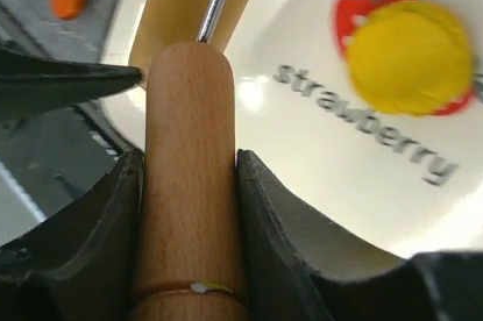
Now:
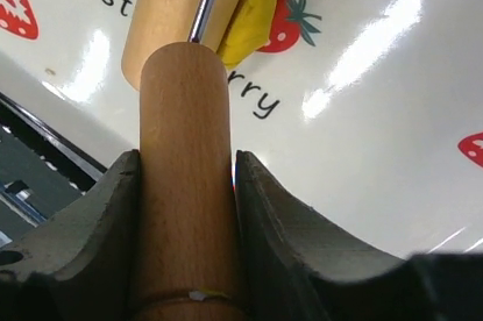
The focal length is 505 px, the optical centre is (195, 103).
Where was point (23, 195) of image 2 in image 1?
hidden
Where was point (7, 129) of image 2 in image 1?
hidden
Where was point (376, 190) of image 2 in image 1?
out of view
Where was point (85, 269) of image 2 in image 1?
on the gripper
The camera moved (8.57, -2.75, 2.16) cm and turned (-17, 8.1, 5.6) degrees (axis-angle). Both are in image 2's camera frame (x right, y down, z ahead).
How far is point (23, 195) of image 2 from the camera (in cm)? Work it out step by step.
Match in image 1: hidden, so can't triangulate
Depth by eye ≈ 39.1 cm
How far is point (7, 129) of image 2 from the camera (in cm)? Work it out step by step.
Match in image 1: hidden, so can't triangulate
Depth by eye ≈ 35.9 cm
